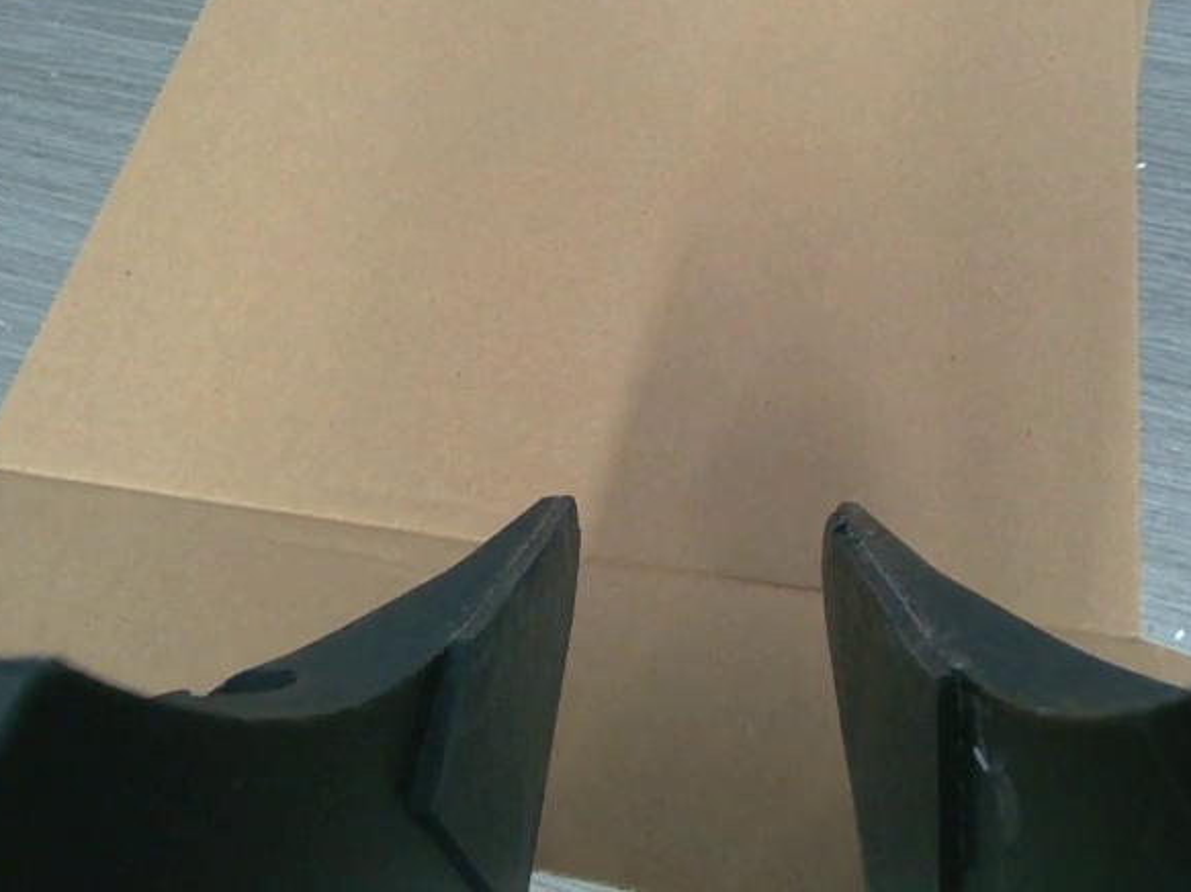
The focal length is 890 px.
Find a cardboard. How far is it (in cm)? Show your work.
Location: (623, 207)
Edges: (7, 400), (1136, 400)
Size in pixels = 1136 - 7 = 1129 px
Physical size: about 25.3 cm
Distance = focal length * physical size / size in pixels = 890 * 25.3 / 1129 = 19.9 cm
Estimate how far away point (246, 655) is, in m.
0.166
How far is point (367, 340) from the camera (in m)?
0.201
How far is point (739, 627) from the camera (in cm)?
16.4
